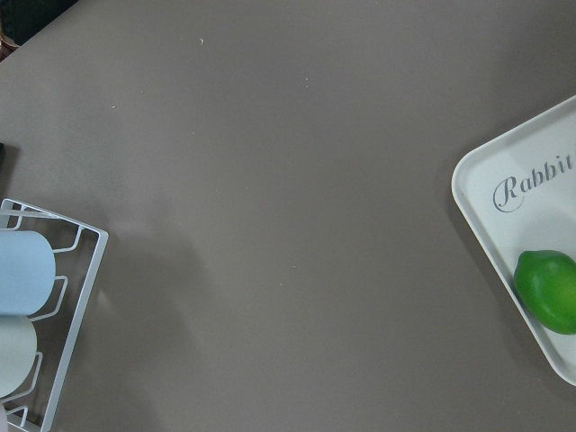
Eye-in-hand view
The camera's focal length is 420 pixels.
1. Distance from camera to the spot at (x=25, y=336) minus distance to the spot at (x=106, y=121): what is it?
approximately -0.094 meters
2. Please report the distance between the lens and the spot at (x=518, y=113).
approximately 0.369 meters
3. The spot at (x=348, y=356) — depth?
approximately 0.387 meters
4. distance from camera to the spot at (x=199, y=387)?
approximately 0.415 meters
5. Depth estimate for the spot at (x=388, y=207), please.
approximately 0.387 meters
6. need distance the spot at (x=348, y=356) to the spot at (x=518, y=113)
approximately 0.266 meters
